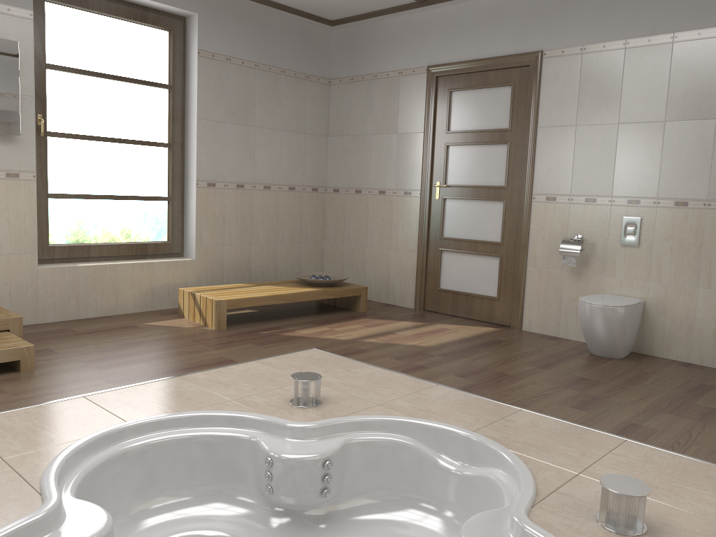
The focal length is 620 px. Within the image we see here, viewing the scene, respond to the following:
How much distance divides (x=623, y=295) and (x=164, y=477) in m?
3.25

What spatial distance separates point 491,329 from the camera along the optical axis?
15.9 feet

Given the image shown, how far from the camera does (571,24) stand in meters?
4.48

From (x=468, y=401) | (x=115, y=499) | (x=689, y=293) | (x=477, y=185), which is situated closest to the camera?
(x=115, y=499)

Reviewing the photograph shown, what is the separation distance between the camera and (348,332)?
455 cm

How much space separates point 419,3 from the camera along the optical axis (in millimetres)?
5095

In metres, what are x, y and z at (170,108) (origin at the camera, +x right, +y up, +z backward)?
(-1.55, 1.33, -5.14)

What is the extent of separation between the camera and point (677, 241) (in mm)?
4082

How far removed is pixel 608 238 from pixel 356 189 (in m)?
2.48

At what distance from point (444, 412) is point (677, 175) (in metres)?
2.39

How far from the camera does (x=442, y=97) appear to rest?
5290mm

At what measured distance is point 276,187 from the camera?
19.1 feet

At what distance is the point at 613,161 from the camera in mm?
4329

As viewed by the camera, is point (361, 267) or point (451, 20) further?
point (361, 267)

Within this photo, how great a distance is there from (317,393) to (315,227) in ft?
11.3

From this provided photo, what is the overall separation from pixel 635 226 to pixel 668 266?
0.34 metres

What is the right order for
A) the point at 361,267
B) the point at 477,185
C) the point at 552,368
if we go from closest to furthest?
1. the point at 552,368
2. the point at 477,185
3. the point at 361,267

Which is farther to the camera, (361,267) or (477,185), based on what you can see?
(361,267)

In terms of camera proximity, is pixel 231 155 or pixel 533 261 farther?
pixel 231 155

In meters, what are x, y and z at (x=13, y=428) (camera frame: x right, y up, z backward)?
(-1.40, -0.65, -2.52)

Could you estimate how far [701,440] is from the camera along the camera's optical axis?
272 cm

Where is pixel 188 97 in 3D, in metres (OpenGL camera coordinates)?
(-1.42, 1.44, -5.21)

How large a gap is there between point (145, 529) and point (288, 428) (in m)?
0.70
